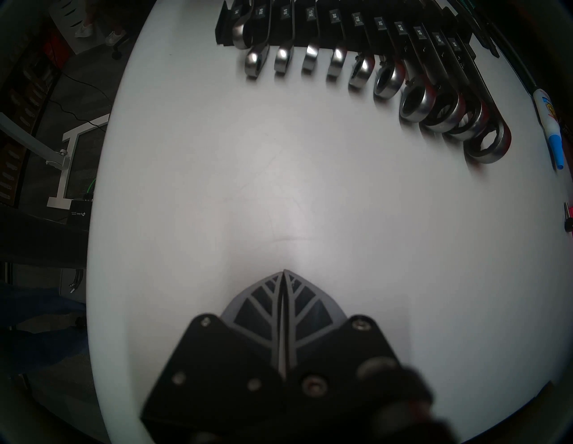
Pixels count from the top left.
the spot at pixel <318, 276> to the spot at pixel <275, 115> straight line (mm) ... 107
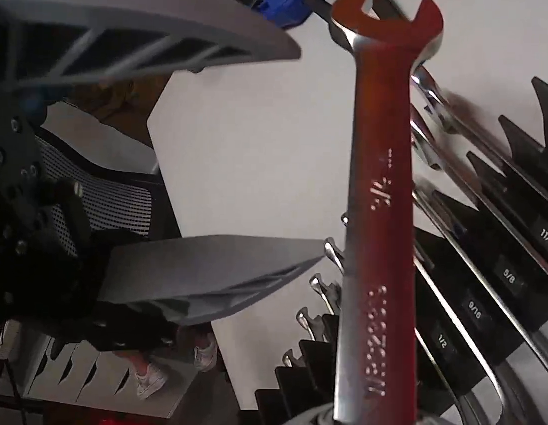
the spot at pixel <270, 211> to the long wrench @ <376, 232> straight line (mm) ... 259
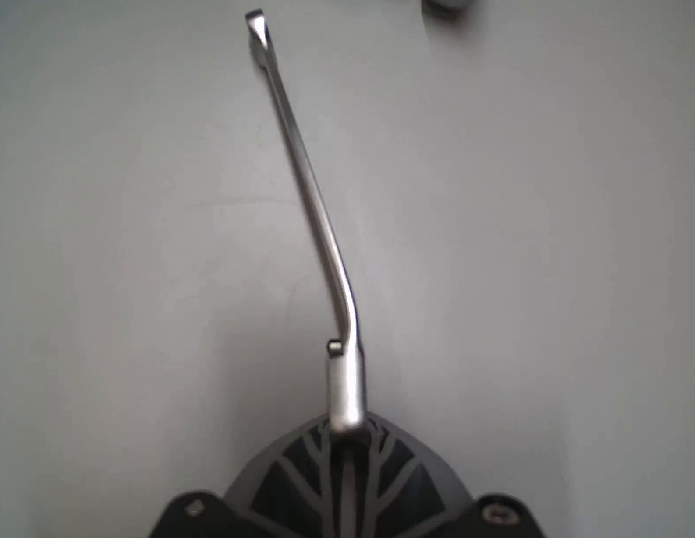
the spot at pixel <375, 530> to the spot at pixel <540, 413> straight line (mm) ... 76
